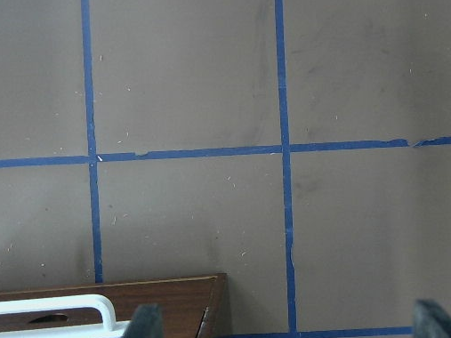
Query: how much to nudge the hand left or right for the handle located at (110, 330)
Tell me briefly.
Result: Roughly 0.147 m to the left.
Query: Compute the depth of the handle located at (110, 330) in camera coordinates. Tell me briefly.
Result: About 0.384 m.
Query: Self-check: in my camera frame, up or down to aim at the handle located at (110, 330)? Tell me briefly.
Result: It has to go down to point at the handle located at (110, 330).
